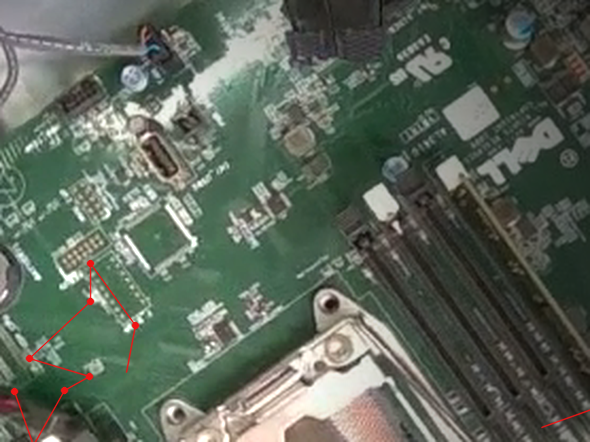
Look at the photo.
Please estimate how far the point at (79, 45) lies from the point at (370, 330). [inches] 4.7
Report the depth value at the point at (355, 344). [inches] 9.4
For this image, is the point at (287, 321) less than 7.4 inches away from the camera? no
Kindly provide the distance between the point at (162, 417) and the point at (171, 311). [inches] 1.2
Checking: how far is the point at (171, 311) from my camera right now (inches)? 9.9
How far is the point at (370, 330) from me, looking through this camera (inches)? 9.4
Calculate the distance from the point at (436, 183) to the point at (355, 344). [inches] 2.0
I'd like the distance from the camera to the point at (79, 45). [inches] 10.1
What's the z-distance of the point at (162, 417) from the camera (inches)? 9.8
